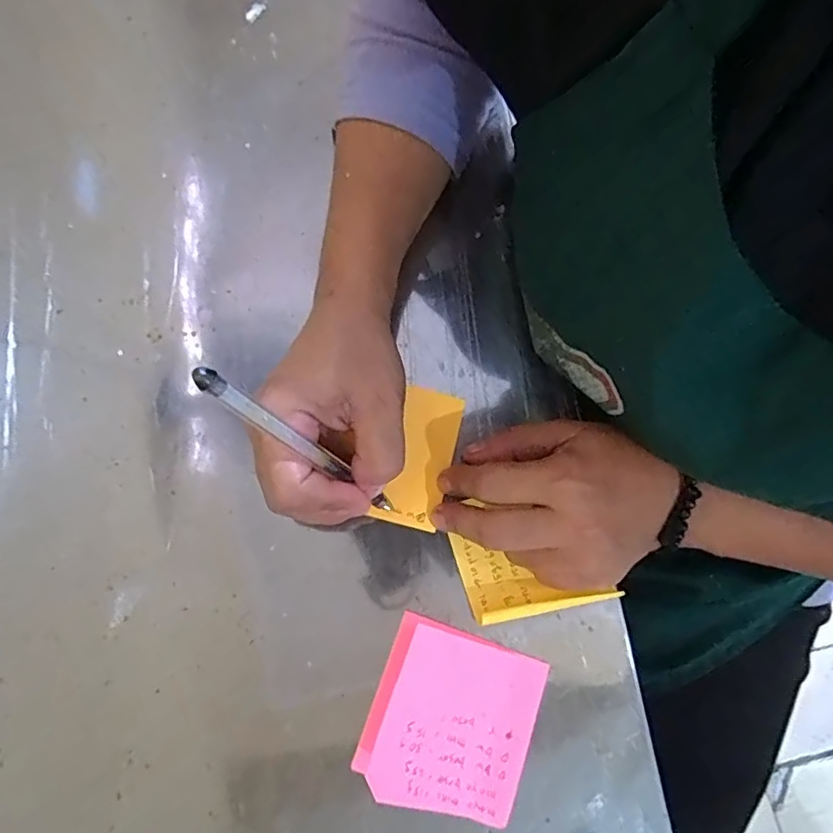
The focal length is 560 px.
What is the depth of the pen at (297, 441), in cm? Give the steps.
Edges: (192, 370), (391, 506)
Real size parallel to the image plane ≈ 10.6 cm
Size in the image = √((391 − 192)² + (506 − 370)²) = 241 px
Depth = focal length × real size ÷ size in the image = 560 × 10.6 ÷ 241 = 24.6 cm
